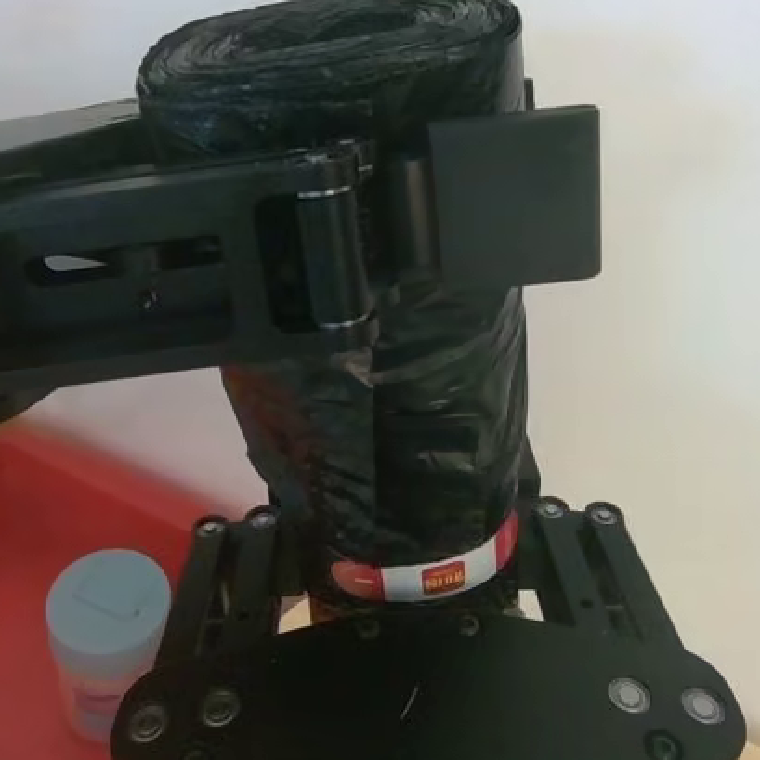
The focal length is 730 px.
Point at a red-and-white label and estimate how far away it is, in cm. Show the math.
Position in the image: (417, 576)
Endpoints: (344, 594), (515, 543)
Size in pixels = √((515 - 344)² + (594 - 543)²) = 178 px
Physical size ≈ 3.4 cm
Distance = focal length · physical size / size in pixels = 730 · 3.4 / 178 = 13.9 cm
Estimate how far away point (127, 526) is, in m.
0.37
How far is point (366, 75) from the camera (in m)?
0.09
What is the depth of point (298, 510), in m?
0.13
